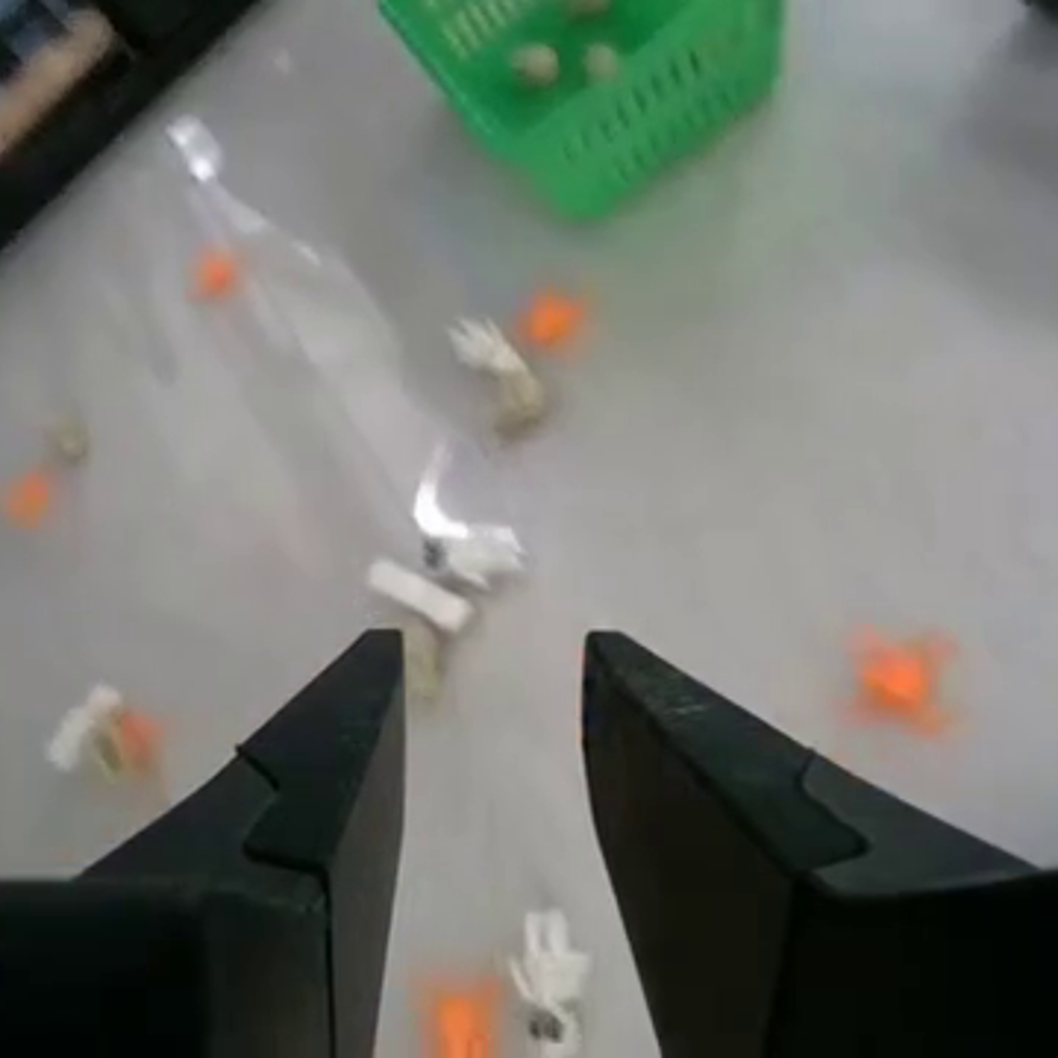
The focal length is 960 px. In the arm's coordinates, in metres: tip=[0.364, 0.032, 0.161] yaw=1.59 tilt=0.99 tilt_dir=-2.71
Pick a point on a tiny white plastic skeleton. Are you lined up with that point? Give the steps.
Tiny white plastic skeleton: pixel (551, 971)
Where the gripper would land if lowered vertically: (813, 882)
Gap right in the image ≈ -0.066 m
Gap up in the image ≈ -0.018 m
Image right, in the arm's axes = (cos(yaw), sin(yaw)) = (cos(1.59), sin(1.59)) = (-0.019, 1.000)
Image up, in the arm's axes = (-sin(yaw), cos(yaw)) = (-1.000, -0.019)
Move = gap right * image right + gap up * image up = -0.066 * (-0.019, 1.000) + (-0.018) * (-1.000, -0.019) = (0.019, -0.066) m
Goal = tip + move = (0.364, 0.032) + (0.019, -0.066) = (0.383, -0.034) m
Length of the move = sqrt(0.019^2 + (-0.066)^2) = 0.069 m
Lined up (within 0.02 m)? 0.069 >= 0.02, so no
